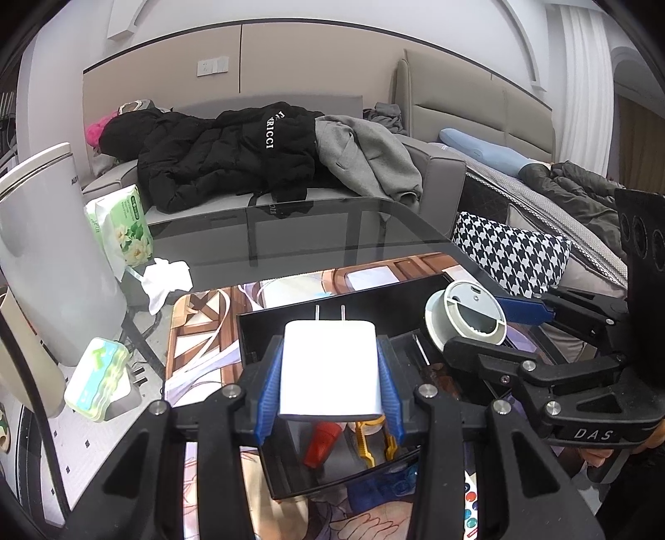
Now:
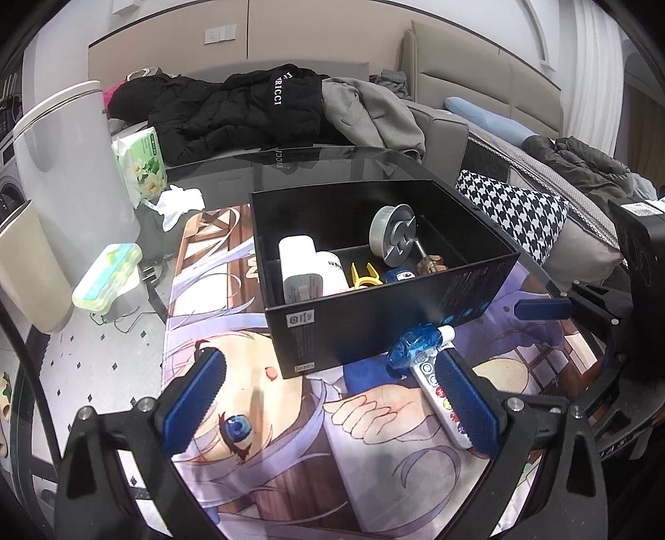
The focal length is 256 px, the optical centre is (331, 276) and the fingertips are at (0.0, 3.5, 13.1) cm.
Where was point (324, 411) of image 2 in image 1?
[331, 529]
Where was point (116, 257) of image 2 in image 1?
[103, 360]
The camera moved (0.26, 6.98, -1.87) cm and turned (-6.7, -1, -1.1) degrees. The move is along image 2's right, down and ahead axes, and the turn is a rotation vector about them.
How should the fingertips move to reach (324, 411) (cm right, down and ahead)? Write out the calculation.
In image 1: (331, 529)
Lens distortion: too large to triangulate
Estimated depth ~ 14.2 cm
Right of the camera ~ -0.4 cm
Down from the camera ~ 8.4 cm
Offset = (right, down, depth) - fingertips = (-0.4, 8.4, 14.2) - (0.0, 3.5, 13.1) = (-0.4, 4.9, 1.1) cm
If I closed now, would that point be between the fingertips? no
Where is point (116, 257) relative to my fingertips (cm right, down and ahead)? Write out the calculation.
In image 1: (103, 360)
Lens distortion: too large to triangulate
Estimated depth ~ 17.8 cm
Right of the camera ~ -20.3 cm
Down from the camera ~ -1.7 cm
Offset = (right, down, depth) - fingertips = (-20.3, -1.7, 17.8) - (0.0, 3.5, 13.1) = (-20.3, -5.2, 4.7) cm
If I closed now, would that point be between the fingertips? no
